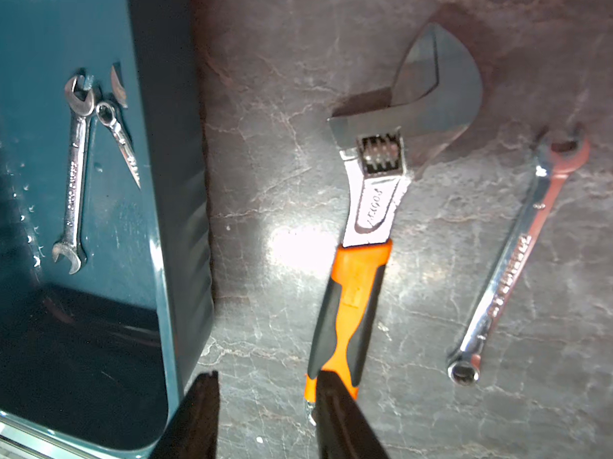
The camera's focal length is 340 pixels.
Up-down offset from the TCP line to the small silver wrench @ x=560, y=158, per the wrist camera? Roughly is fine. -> Up: 4 centimeters.
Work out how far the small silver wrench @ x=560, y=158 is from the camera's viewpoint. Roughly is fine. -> 13 centimeters.
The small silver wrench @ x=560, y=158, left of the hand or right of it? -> Right.
